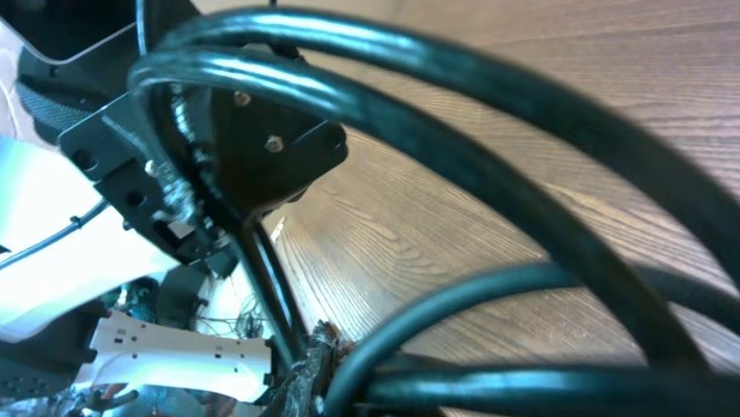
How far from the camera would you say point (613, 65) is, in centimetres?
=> 47.9 cm
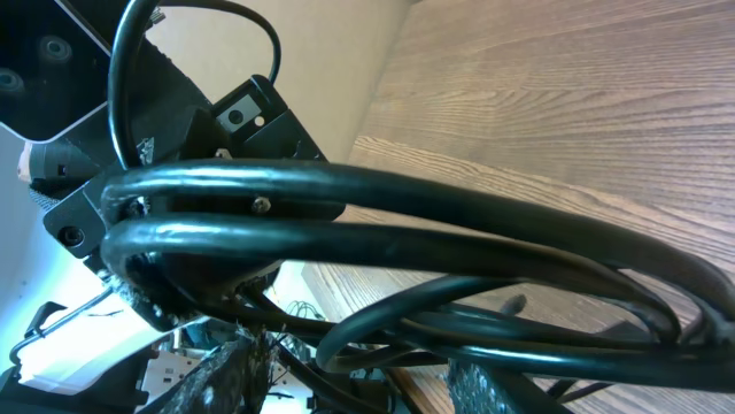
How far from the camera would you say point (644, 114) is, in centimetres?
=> 40.4 cm
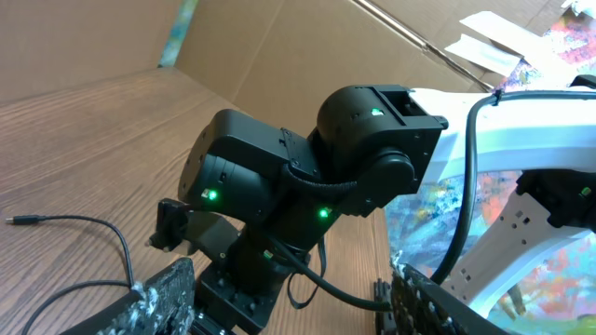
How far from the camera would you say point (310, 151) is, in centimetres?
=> 23.0 cm
